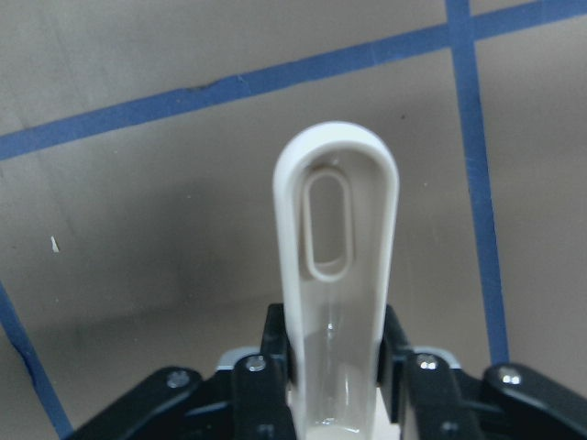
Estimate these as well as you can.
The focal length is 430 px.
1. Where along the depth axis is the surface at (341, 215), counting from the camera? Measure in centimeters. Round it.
Roughly 20 centimetres from the viewpoint.
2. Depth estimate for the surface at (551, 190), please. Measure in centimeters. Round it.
Its depth is about 20 centimetres.
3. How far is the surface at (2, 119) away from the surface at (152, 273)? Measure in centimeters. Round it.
Around 9 centimetres, point to point.
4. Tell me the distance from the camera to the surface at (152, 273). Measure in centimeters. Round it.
Estimated at 21 centimetres.
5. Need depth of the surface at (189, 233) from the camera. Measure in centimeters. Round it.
Approximately 20 centimetres.
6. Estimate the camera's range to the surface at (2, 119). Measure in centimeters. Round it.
19 centimetres or so.
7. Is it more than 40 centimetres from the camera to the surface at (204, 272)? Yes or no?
No.
